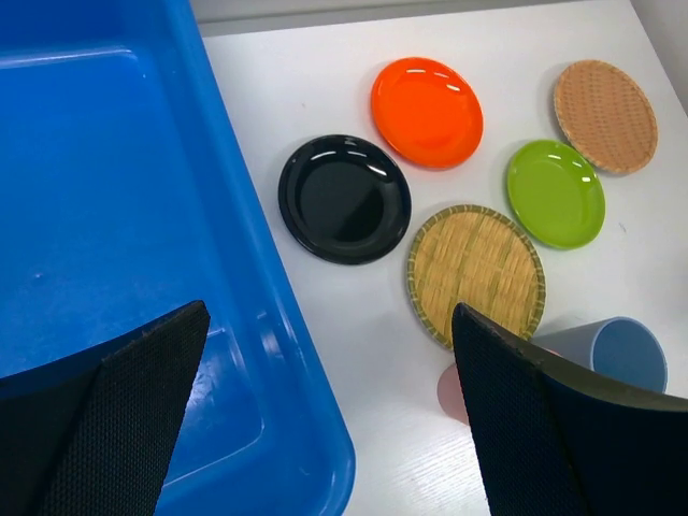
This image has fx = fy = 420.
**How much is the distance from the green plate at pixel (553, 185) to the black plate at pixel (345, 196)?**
29.0 centimeters

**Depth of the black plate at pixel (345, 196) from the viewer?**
46.9 centimeters

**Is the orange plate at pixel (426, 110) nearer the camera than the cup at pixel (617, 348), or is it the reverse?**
The cup

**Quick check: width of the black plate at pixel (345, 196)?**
14.8 centimeters

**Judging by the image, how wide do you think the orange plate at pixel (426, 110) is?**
14.9 centimeters

